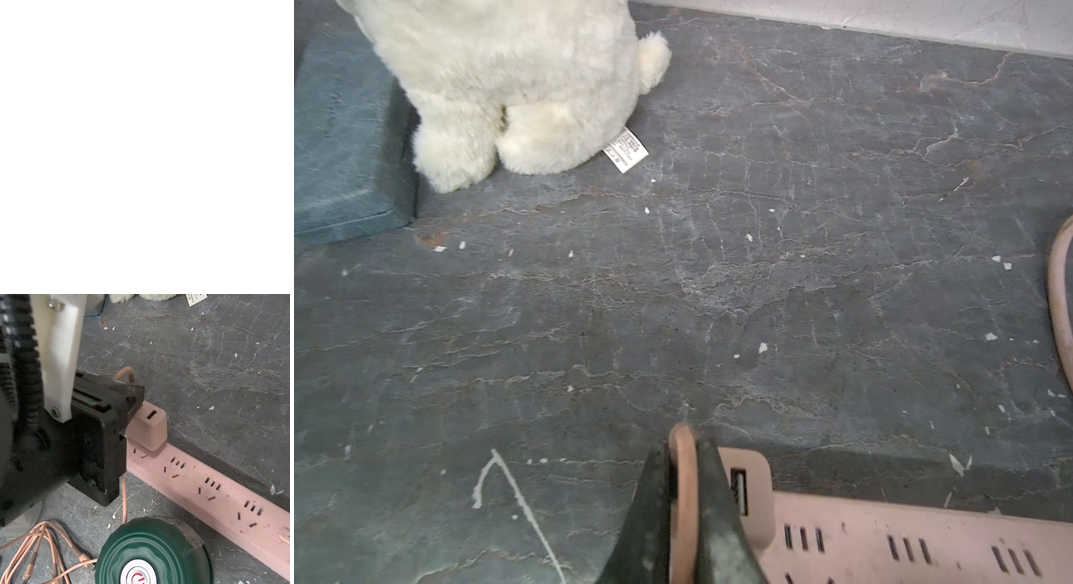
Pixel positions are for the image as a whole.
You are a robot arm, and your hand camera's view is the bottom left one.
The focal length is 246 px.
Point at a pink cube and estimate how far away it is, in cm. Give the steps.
Location: (150, 424)
Opposite edges: (140, 445), (160, 408)
Apparent size = sqrt((160 - 140)^2 + (445 - 408)^2) = 42 px
Real size ≈ 3.9 cm
Distance from the camera = focal length * real size / apparent size = 246 * 3.9 / 42 = 22.8 cm
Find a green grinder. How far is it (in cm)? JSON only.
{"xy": [170, 556], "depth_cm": 16.1}
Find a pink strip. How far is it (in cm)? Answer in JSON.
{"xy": [243, 507], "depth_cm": 21.9}
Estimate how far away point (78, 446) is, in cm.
15.9
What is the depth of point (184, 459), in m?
0.255
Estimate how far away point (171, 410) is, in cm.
30.9
